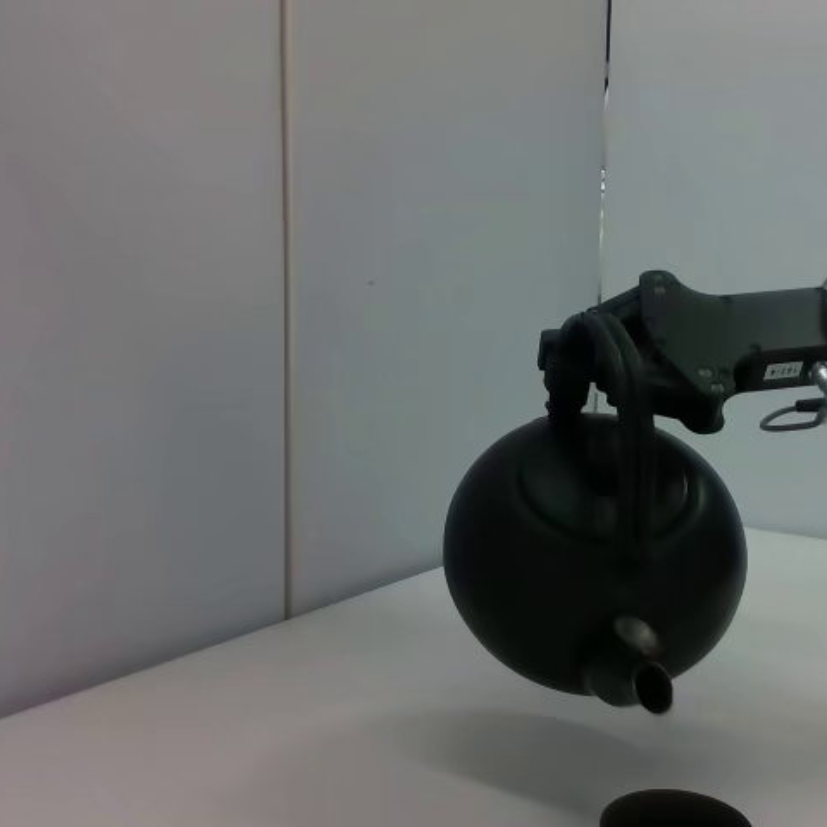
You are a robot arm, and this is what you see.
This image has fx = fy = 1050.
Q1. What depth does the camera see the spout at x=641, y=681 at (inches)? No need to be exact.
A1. 14

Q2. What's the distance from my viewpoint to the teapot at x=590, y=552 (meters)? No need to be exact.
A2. 0.39

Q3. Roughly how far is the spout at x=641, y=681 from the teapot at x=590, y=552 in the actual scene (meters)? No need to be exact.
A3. 0.05

